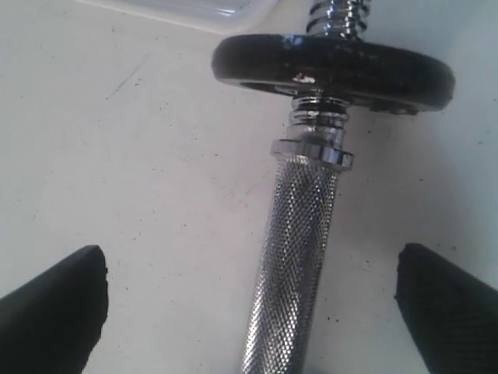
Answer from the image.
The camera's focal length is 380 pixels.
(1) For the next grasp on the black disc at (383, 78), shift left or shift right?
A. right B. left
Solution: A
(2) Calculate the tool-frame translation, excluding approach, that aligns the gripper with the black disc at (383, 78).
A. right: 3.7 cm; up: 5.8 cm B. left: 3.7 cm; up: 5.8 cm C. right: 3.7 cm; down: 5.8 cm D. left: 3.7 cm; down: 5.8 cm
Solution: A
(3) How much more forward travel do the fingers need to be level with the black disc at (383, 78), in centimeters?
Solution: 1.2 cm
